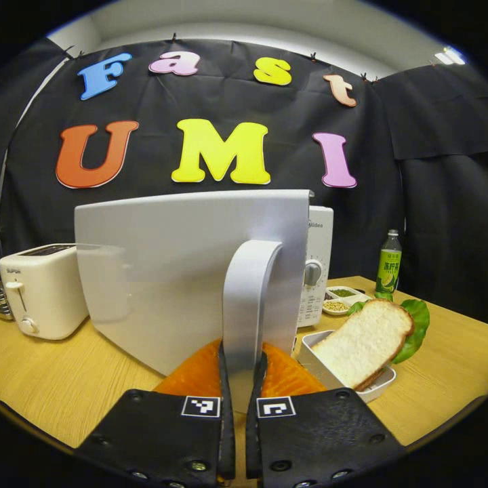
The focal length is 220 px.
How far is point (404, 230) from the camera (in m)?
0.870
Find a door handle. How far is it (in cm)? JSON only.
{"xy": [246, 305], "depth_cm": 10.2}
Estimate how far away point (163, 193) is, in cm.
65.4
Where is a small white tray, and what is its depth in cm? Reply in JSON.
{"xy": [317, 350], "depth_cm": 24.0}
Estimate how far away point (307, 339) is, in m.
0.275
